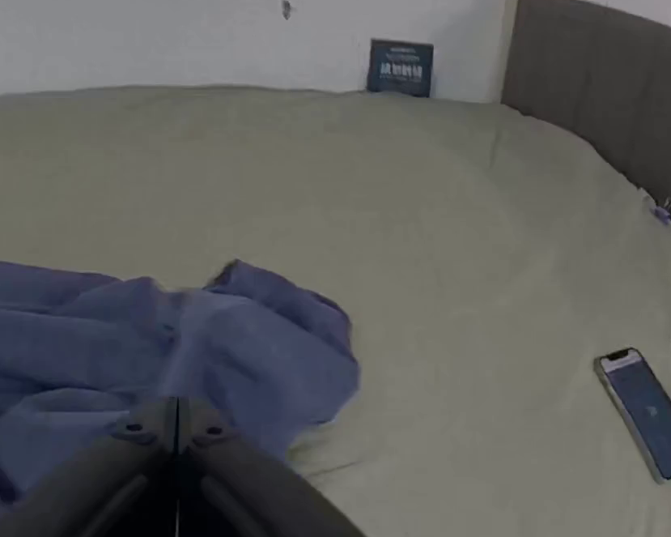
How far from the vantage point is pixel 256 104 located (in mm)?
884

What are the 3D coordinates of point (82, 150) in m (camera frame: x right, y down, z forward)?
(-0.377, -0.177, 0.604)

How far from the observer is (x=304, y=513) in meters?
0.07

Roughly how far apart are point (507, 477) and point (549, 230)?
1.195ft

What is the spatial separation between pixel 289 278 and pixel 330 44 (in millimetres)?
813

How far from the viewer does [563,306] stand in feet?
1.56

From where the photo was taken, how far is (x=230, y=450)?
0.09m

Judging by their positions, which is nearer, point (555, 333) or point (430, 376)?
point (430, 376)

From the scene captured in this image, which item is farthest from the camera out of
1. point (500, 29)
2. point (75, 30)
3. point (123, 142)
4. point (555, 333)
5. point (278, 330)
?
point (500, 29)

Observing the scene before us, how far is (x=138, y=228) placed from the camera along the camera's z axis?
46.3 centimetres

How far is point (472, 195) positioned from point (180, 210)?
0.40 m

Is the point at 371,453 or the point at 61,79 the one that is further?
the point at 61,79

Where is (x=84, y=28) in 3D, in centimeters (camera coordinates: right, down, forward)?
(-55.8, -56.1, 85.1)

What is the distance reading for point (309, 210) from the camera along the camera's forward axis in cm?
55.2

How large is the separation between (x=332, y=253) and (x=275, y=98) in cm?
56.8

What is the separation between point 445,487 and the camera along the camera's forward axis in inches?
12.00

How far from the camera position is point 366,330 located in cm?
40.9

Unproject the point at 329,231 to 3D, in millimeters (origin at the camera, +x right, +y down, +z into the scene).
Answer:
(-6, -41, 522)

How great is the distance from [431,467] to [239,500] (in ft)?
0.91

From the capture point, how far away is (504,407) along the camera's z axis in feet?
1.21

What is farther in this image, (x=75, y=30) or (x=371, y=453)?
(x=75, y=30)

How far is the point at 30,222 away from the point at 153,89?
58.8 cm

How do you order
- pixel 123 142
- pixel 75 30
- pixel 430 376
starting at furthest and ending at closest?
pixel 75 30
pixel 123 142
pixel 430 376
